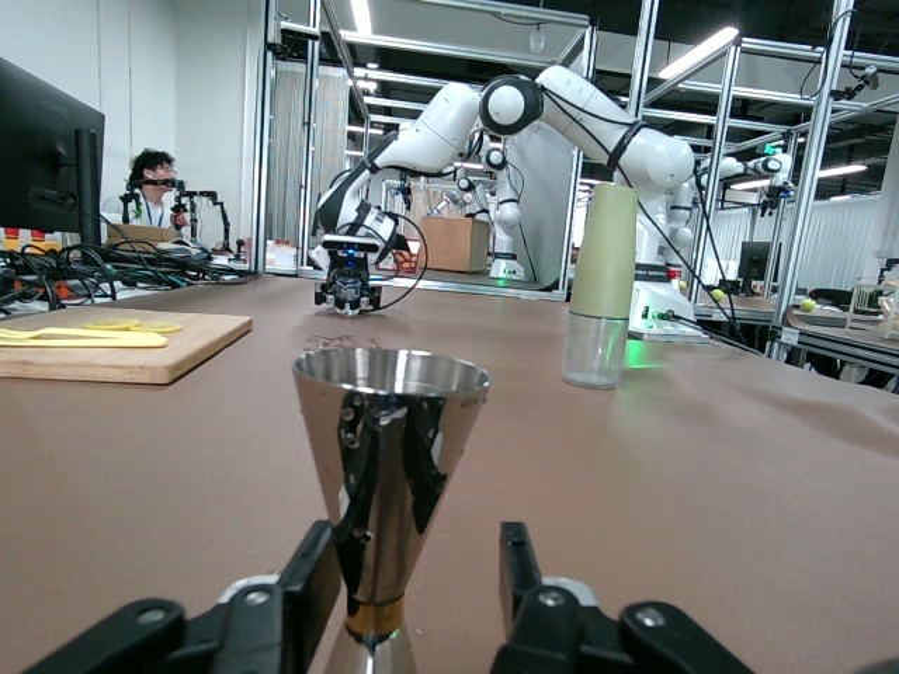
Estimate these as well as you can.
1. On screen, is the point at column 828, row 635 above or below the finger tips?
Below
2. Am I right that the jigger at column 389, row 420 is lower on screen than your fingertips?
No
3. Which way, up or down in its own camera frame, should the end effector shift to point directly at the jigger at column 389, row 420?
Up
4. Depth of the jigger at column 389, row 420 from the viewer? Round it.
~11 centimetres
